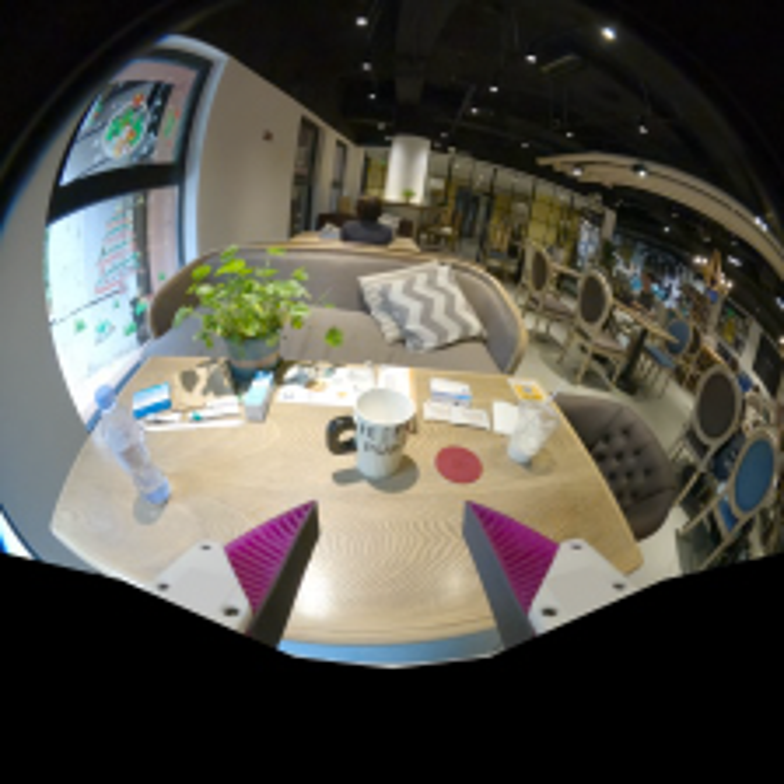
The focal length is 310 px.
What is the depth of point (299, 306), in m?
0.590
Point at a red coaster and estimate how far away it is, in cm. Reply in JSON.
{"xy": [460, 463], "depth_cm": 54.8}
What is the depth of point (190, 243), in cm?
143.6
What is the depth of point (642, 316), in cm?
219.9
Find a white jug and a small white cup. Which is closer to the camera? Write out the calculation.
White jug: at (379, 432), depth ≈ 42.9 cm
Small white cup: at (523, 428), depth ≈ 53.2 cm
Compare the depths: 42.9 < 53.2
Closer to the camera: white jug
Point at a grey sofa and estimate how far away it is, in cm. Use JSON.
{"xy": [334, 309], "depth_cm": 159.8}
